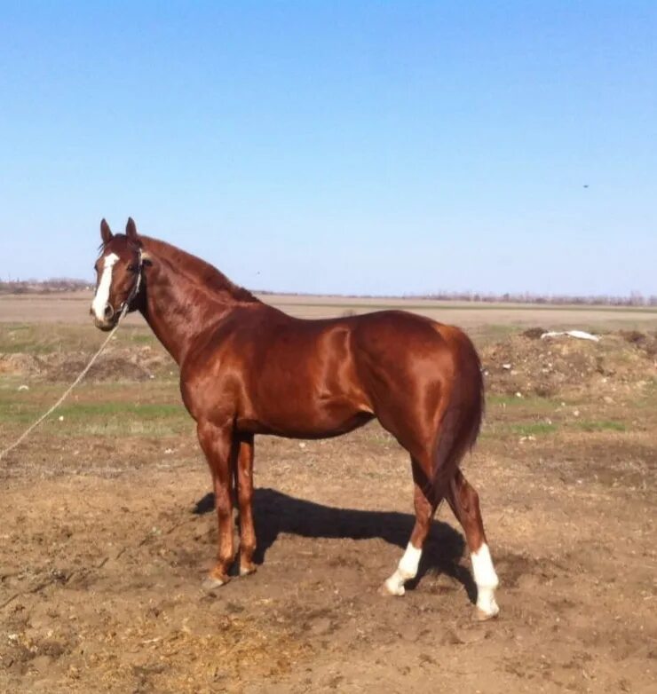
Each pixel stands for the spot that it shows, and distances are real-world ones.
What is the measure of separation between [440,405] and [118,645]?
2.49 meters

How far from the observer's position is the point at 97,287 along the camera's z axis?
6.38 metres

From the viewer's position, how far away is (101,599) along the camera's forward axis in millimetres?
5926

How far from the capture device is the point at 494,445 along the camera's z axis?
40.1ft

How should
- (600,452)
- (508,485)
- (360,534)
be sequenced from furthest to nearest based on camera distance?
(600,452) → (508,485) → (360,534)

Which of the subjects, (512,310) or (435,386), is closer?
(435,386)

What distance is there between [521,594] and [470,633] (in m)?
0.91

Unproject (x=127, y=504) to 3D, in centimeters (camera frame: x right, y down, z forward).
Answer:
(-204, 160, 858)

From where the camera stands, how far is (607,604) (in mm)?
5785

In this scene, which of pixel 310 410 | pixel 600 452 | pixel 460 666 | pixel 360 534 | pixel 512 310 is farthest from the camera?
pixel 512 310

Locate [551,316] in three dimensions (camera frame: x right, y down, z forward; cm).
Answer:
(1529, -210, 5781)

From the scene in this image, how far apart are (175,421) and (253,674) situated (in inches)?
390

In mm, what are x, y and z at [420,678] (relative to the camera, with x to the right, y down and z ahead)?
(501, 1808, 4605)

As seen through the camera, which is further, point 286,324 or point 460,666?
point 286,324

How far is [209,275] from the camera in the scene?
689cm

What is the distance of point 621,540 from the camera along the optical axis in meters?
7.37

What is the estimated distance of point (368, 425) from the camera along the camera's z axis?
14.4 metres

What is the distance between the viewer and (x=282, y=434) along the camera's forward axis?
6328mm

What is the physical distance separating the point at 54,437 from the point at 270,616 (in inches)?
311

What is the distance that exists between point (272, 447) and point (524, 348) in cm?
1166

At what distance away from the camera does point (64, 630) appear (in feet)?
17.7

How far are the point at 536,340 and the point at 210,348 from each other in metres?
17.5

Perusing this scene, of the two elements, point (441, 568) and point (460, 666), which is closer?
point (460, 666)
